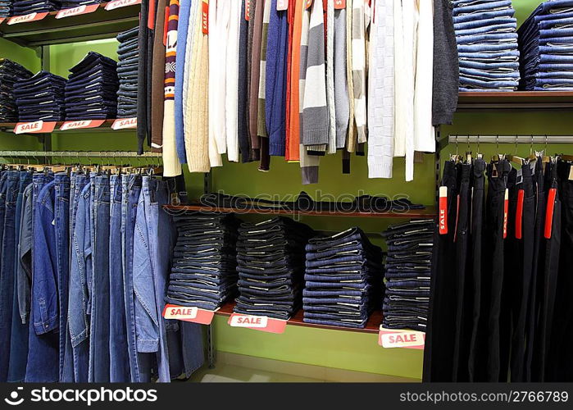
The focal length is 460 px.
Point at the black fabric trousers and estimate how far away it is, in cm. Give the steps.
Location: (442, 292)
Endpoints: (437, 380), (452, 161)
Apparent size = sqrt((452 - 437)^2 + (380 - 161)^2) = 220 px
Actual size ≈ 79.3 cm
Depth = focal length * actual size / apparent size = 460 * 79.3 / 220 = 165.8 cm
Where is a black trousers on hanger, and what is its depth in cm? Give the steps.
Location: (476, 276)
Endpoints: (476, 380), (478, 158)
Apparent size = sqrt((478 - 476)^2 + (380 - 158)^2) = 222 px
Actual size ≈ 76.6 cm
Depth = focal length * actual size / apparent size = 460 * 76.6 / 222 = 158.7 cm
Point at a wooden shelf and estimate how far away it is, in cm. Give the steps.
Location: (270, 210)
Endpoints: (167, 207), (435, 215)
Apparent size = sqrt((435 - 167)^2 + (215 - 207)^2) = 268 px
Actual size ≈ 102.6 cm
Depth = focal length * actual size / apparent size = 460 * 102.6 / 268 = 176.1 cm
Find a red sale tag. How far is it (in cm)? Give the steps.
Location: (257, 323)
Endpoints: (229, 319), (285, 326)
Apparent size = sqrt((285 - 229)^2 + (326 - 319)^2) = 56 px
Actual size ≈ 22.7 cm
Depth = focal length * actual size / apparent size = 460 * 22.7 / 56 = 186.5 cm
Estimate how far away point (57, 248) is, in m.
2.05
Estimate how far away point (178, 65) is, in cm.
177.1
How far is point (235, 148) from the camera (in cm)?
173.5
